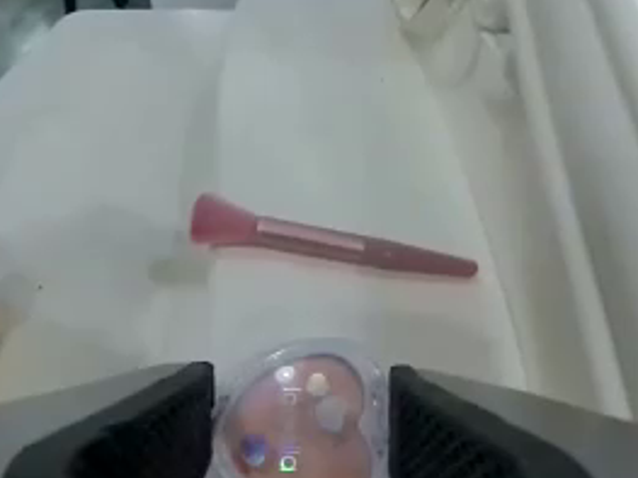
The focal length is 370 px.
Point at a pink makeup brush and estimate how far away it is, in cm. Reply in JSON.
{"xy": [333, 246], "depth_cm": 14.2}
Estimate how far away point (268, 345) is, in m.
0.120
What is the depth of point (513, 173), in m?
0.138
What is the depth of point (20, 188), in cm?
26.0
